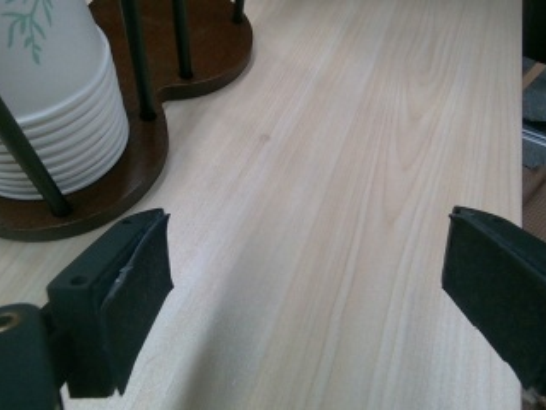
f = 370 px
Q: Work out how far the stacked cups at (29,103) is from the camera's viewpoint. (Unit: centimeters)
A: 12.1 centimeters
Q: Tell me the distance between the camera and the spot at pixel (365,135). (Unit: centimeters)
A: 22.1 centimeters
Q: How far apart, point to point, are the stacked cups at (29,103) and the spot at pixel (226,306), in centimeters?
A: 10.4 centimeters
